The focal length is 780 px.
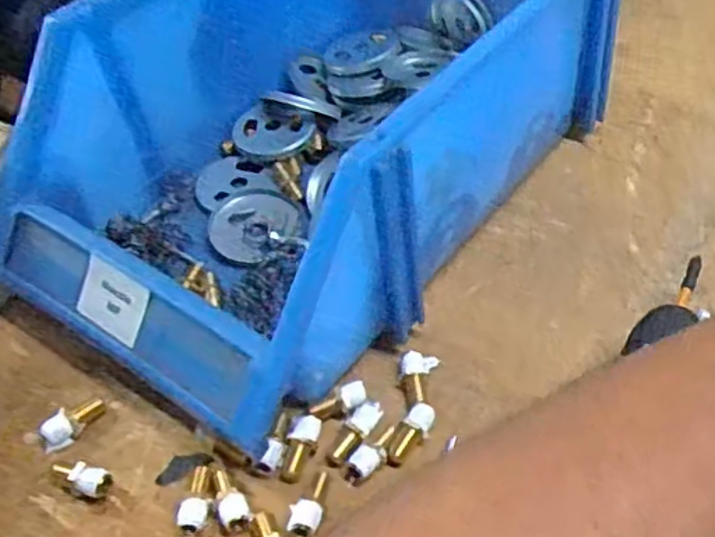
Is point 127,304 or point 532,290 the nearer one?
point 127,304

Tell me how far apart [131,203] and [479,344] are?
0.213 meters

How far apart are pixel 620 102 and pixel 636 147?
4.7cm

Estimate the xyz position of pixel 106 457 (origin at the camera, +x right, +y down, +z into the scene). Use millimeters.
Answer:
(-113, 87, 382)

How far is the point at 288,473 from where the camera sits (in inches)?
13.95

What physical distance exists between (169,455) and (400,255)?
0.452ft

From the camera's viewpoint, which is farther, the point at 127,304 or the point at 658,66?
the point at 658,66

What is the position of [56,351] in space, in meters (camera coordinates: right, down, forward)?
(-0.152, 0.042, 0.428)

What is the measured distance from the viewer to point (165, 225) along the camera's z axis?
1.516ft

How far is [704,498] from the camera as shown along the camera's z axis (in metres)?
0.219

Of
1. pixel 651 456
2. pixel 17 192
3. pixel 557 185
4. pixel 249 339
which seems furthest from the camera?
pixel 557 185

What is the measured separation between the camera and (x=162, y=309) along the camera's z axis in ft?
1.191

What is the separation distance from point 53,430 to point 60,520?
42 mm

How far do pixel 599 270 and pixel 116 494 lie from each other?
0.861 feet

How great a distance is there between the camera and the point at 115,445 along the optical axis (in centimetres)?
38.4

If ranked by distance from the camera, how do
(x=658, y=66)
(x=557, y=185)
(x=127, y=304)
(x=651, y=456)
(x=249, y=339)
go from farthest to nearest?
(x=658, y=66) > (x=557, y=185) > (x=127, y=304) > (x=249, y=339) > (x=651, y=456)

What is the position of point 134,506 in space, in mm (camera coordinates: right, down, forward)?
(-94, 103, 357)

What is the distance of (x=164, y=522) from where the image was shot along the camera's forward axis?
0.353 m

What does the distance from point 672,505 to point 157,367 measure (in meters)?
0.240

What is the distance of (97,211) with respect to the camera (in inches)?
17.52

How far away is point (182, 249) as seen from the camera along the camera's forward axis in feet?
1.466

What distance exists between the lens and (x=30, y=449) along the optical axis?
1.269 ft

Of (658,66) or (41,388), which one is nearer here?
(41,388)
